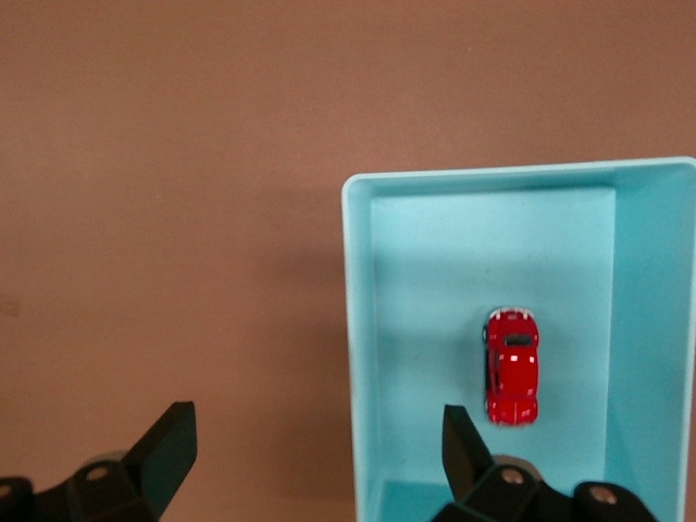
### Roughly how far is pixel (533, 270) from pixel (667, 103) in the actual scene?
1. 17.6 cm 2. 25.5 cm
1. 17.6 cm

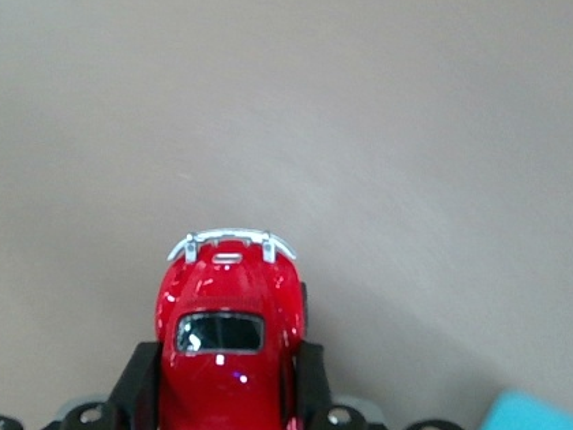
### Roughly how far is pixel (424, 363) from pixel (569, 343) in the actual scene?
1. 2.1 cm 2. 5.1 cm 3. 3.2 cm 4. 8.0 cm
4. 8.0 cm

